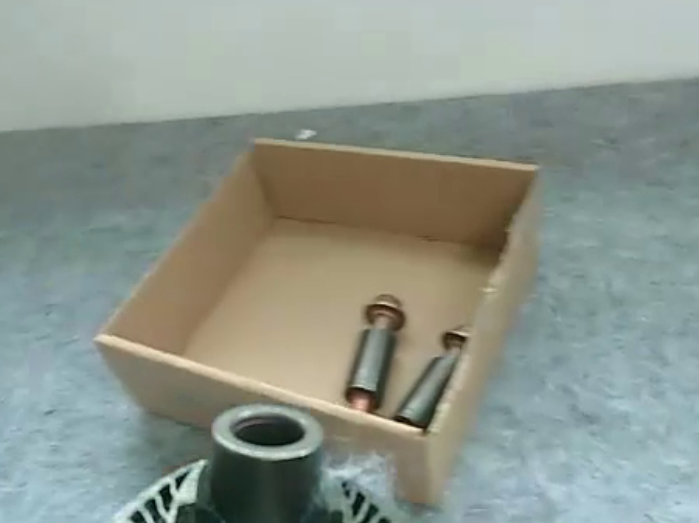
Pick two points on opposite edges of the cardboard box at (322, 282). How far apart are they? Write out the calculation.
True span ≈ 16.3 cm
Endpoints: (181, 234), (500, 343)
Span in the image = √((500 − 181)² + (343 − 234)²) = 337 px
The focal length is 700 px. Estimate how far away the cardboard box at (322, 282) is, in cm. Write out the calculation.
Depth = focal length × true span / span in the image = 700 × 16.3 / 337 = 33.9 cm
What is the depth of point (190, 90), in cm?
50.5
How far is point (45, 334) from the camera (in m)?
0.406
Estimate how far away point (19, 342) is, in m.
0.407
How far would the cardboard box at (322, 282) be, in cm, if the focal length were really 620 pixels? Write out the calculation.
Depth = focal length × true span / span in the image = 620 × 16.3 / 337 = 30.0 cm
